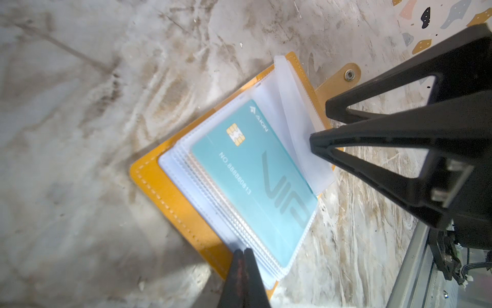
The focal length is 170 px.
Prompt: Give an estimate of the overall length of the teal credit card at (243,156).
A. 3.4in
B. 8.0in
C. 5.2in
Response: A. 3.4in

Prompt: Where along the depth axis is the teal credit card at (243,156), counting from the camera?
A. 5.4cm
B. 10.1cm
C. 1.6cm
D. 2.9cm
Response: B. 10.1cm

